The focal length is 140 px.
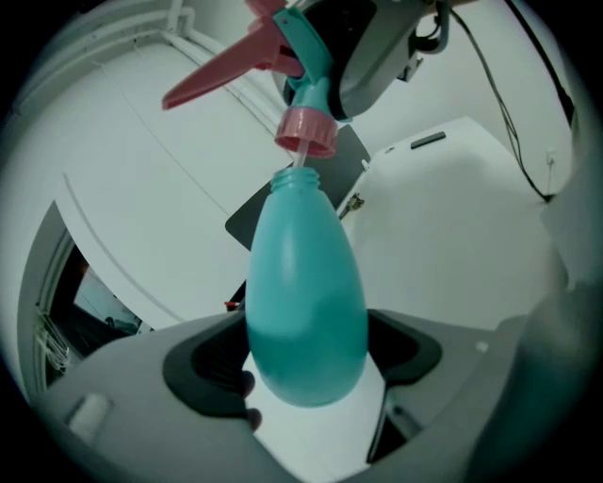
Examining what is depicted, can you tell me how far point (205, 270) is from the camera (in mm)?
488

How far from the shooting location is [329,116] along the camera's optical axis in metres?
0.056

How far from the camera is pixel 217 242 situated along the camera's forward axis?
522 millimetres

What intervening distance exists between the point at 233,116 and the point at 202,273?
794 millimetres

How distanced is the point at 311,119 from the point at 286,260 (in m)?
0.070

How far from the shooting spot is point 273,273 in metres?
0.075

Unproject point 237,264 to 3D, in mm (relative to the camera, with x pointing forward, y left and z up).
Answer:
(563, 277, -100)

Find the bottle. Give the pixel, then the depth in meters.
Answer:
(307, 302), 0.069 meters

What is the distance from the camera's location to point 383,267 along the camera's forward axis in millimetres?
246

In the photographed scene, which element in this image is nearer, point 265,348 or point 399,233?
point 265,348

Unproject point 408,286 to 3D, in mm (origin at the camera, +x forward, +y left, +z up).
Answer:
(189, -165, -72)

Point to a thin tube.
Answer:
(299, 161)

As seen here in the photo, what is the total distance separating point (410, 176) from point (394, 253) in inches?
11.86

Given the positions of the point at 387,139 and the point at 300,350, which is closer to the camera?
the point at 300,350

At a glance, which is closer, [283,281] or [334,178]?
[283,281]

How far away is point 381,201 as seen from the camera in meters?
0.395

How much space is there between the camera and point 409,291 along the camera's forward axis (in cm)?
18.2

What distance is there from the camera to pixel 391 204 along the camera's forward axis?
0.352m

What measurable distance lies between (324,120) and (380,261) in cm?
26.9

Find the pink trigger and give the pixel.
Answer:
[222,70]
